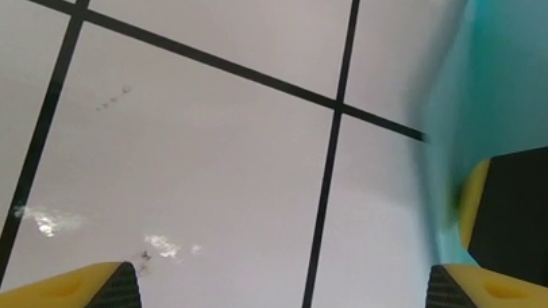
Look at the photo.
> What is the remaining forward travel for the fingers to reach the creased turquoise-blue paper sheet at pixel (525, 80)?
Still 5.9 inches.
> how far is the creased turquoise-blue paper sheet at pixel (525, 80) off the gripper centerline, left or right?
Just about 4.4 inches to the right.
